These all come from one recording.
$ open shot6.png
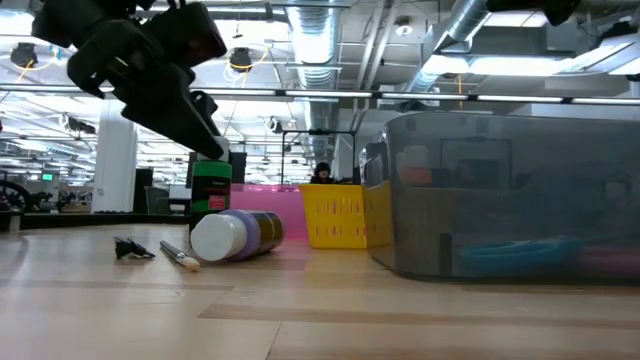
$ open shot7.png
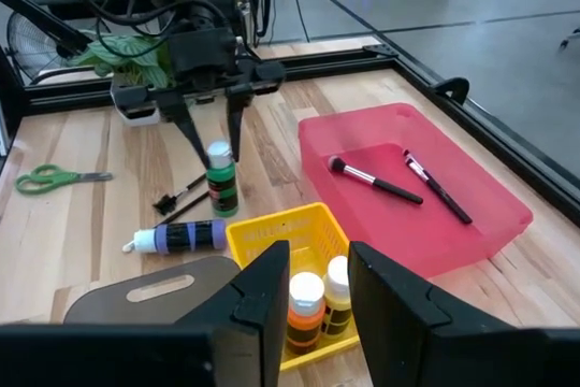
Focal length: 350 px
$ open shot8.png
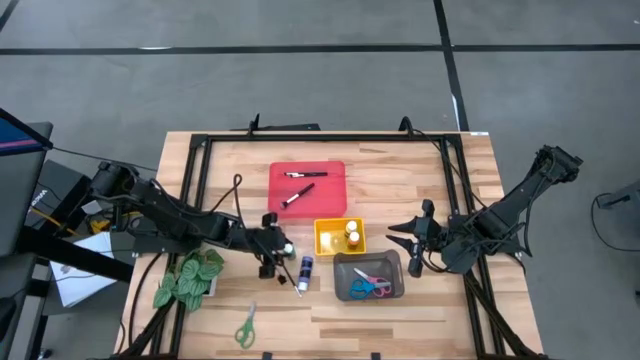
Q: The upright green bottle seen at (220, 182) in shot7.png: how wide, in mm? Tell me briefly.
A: 32 millimeters or so.
